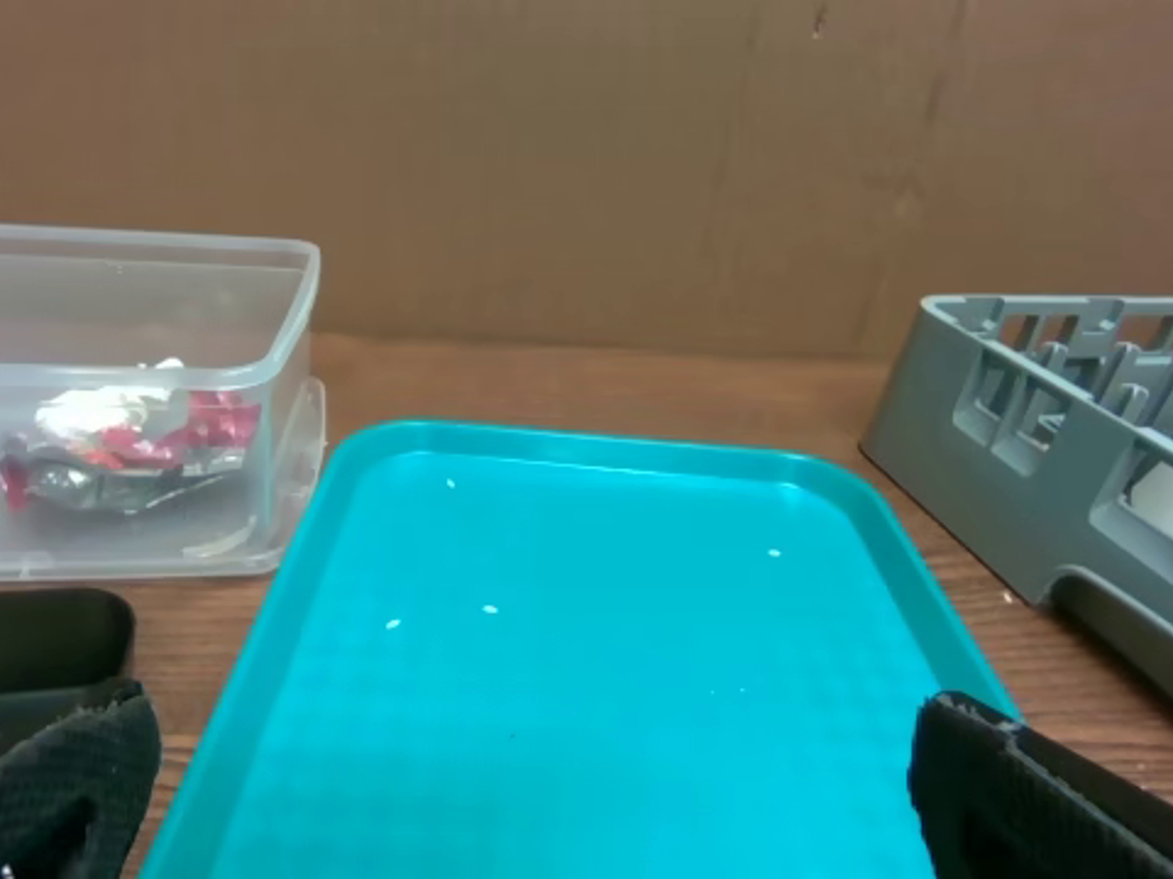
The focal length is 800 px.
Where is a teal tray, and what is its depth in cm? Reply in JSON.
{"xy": [609, 638], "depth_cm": 34.3}
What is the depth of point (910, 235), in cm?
60.4
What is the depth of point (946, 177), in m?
0.584
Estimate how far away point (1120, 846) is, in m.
0.063
